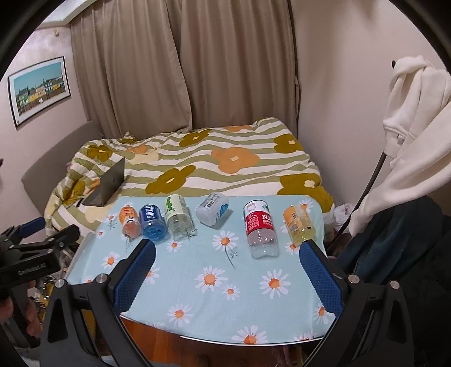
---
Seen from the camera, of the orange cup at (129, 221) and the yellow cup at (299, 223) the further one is the orange cup.
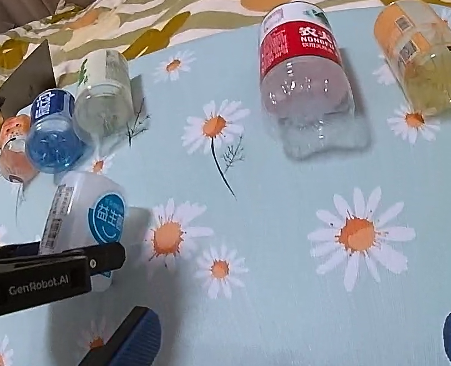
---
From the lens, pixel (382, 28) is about 23 cm away.
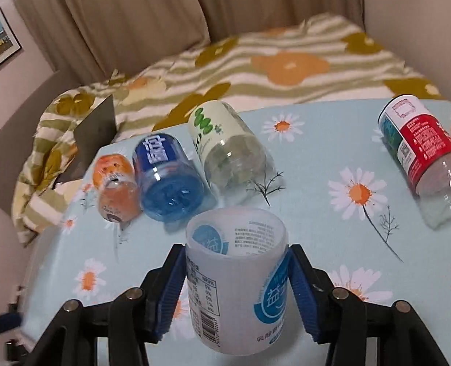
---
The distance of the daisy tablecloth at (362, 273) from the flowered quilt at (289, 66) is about 78 cm.
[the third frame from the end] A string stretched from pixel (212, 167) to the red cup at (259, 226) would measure 65 cm.
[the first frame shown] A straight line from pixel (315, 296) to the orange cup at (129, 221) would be 48 cm long.
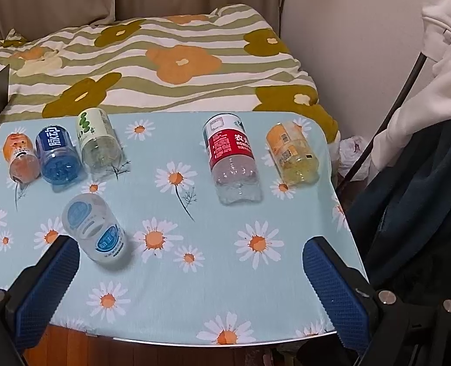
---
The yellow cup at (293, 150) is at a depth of 38 cm.
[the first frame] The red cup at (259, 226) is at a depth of 36 cm.
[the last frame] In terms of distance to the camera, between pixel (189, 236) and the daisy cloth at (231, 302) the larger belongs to pixel (189, 236).
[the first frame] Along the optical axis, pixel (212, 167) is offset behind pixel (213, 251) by 57 cm.
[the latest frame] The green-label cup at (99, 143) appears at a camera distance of 37 cm.
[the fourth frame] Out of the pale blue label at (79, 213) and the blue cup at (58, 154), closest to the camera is the pale blue label.
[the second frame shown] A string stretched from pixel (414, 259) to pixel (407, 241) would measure 1 cm.
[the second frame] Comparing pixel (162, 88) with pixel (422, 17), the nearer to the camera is pixel (422, 17).
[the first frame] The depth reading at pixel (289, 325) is 24 cm.
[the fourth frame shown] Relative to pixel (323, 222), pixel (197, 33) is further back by 76 cm.
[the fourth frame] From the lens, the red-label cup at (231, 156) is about 36 cm away.
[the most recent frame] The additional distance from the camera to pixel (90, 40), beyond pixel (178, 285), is 79 cm.
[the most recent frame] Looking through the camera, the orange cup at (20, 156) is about 34 cm away.
